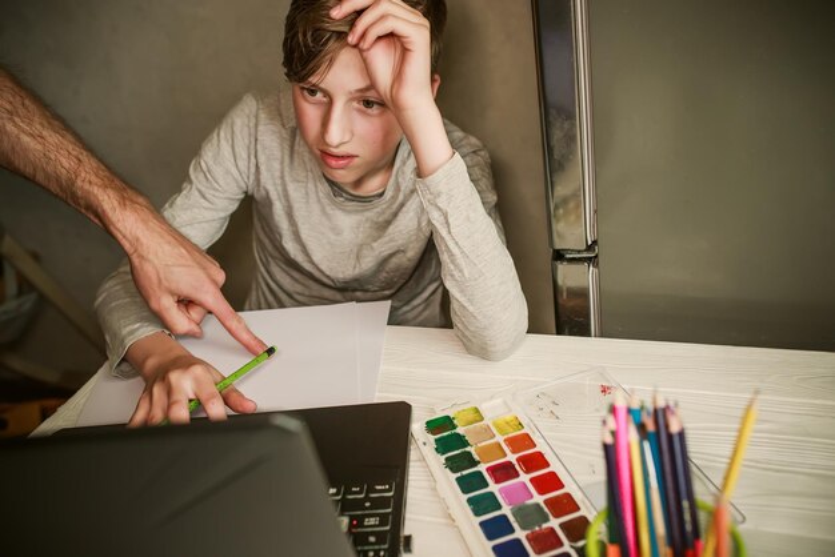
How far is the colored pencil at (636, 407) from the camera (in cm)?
35.6
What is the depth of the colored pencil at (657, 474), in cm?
34.6
